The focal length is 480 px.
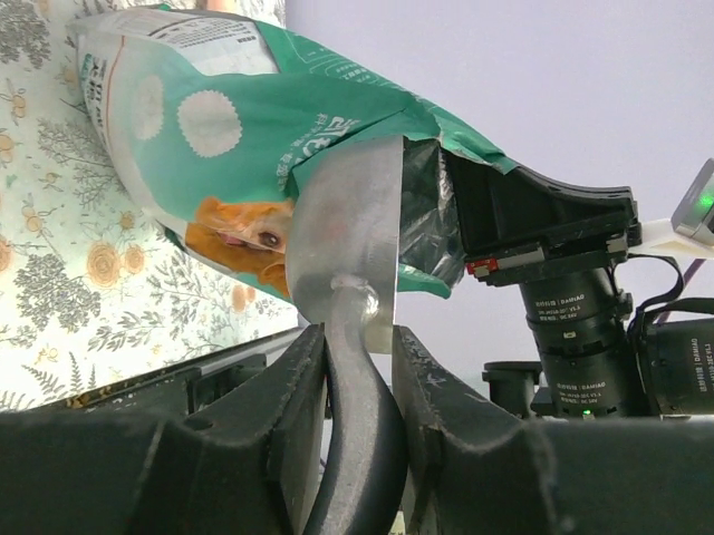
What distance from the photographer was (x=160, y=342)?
0.511 m

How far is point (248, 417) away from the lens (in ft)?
0.249

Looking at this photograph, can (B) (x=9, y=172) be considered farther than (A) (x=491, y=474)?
Yes

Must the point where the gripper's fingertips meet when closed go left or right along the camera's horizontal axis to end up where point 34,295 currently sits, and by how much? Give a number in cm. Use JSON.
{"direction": "left", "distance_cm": 24.7}

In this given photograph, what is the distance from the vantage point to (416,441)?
83 mm

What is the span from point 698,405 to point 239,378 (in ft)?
1.680

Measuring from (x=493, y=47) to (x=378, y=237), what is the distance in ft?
2.797

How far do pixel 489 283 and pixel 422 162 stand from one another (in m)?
0.089

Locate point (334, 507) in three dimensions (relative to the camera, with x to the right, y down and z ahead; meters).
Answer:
(-0.004, 0.043, 0.085)

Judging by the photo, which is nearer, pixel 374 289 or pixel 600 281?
pixel 374 289

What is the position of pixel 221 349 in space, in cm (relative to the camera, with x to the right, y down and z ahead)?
(-17.8, 10.8, 63.3)

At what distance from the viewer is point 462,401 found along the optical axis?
0.084 metres

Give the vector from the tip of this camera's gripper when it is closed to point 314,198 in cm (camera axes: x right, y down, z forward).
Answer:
(-1.6, -4.4, 2.0)

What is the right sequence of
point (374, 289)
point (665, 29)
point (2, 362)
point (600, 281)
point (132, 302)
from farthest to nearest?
1. point (665, 29)
2. point (132, 302)
3. point (2, 362)
4. point (600, 281)
5. point (374, 289)

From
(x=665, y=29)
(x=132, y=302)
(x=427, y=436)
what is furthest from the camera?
(x=665, y=29)

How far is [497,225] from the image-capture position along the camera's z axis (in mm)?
304

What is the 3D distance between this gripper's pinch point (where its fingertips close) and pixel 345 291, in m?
0.014

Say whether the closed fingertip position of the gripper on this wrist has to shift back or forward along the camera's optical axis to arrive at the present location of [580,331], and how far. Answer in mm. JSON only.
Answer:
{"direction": "forward", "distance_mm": 144}

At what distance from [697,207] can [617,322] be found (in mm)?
81

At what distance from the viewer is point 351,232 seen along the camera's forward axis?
157 millimetres

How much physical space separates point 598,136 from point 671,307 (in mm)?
638

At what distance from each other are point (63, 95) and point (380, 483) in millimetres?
441

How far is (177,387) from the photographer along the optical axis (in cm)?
53.2

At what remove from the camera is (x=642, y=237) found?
0.901ft

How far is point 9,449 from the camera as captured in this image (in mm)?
33

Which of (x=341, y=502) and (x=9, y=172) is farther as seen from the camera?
(x=9, y=172)

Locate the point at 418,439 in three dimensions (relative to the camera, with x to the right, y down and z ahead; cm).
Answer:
(1.0, 2.9, 8.1)
